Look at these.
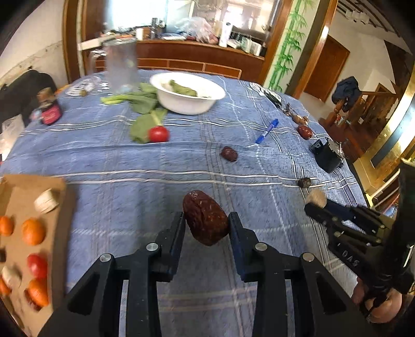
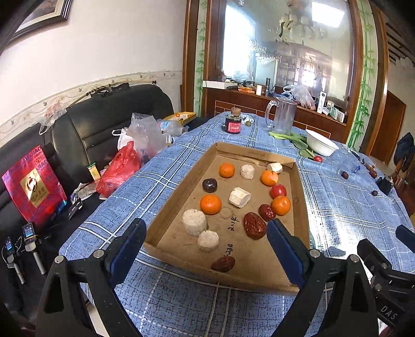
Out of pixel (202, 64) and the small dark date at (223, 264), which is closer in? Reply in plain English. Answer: Closer: the small dark date at (223, 264)
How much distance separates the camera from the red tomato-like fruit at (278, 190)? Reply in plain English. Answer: 27.0 cm, roughly.
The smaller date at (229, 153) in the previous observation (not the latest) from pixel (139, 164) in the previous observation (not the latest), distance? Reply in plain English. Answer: Looks like 13.4 cm.
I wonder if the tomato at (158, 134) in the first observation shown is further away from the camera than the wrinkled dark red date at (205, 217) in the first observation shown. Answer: yes
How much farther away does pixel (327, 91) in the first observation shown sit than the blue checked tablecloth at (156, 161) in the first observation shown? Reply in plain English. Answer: Around 297.7 cm deeper.
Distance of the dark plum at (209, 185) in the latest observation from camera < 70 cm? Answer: yes
